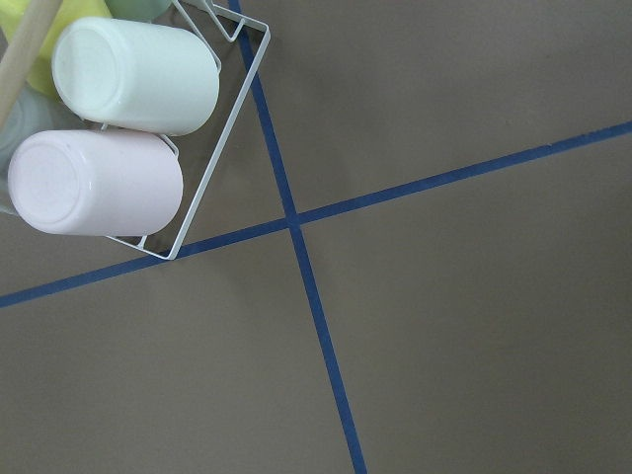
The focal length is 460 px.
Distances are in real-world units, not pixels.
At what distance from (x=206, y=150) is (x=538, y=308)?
1.047 feet

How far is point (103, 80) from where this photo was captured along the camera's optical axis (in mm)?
259

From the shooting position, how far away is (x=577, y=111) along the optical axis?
0.402 metres

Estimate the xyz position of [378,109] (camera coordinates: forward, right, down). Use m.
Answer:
(0.409, 0.055, -0.116)

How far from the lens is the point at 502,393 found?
385 millimetres

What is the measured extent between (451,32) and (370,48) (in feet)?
0.243

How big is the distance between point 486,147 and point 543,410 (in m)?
0.228

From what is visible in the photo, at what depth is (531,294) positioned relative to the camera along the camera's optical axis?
391mm

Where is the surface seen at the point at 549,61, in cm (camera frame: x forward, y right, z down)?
(40.7, 20.7, -15.8)

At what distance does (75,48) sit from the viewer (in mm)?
259

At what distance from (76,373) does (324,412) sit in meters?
0.219

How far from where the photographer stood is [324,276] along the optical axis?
15.72 inches

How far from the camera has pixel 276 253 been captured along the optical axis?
0.403 metres

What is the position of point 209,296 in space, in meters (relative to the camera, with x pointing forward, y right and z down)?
(0.402, -0.093, 0.050)

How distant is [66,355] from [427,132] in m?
0.373

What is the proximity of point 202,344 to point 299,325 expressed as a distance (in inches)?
3.37

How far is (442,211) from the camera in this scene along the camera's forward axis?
0.400m

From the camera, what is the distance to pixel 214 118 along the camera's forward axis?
41.3 cm
